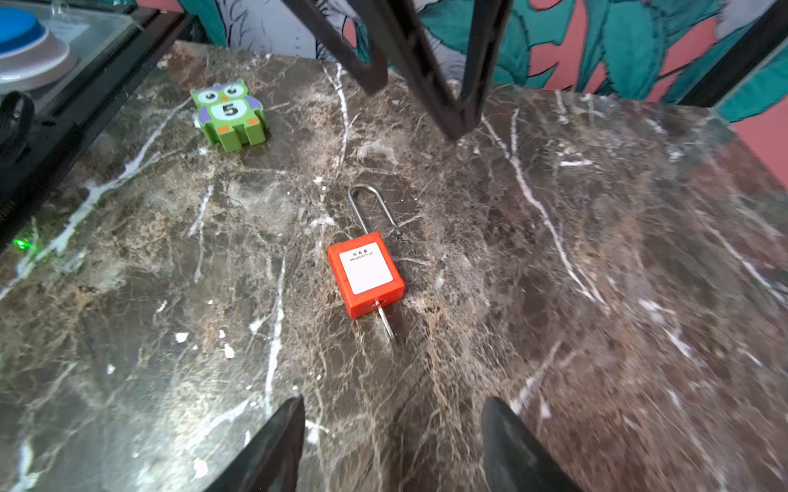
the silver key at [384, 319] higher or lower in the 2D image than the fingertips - higher
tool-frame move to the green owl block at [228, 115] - 140 mm to the left, 79 mm up, 210 mm forward
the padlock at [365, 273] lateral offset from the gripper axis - 14 mm to the left
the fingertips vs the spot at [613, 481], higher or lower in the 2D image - higher
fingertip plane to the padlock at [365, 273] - 96 mm
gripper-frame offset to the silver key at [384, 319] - 2 mm to the left, 32 mm down, 84 mm forward
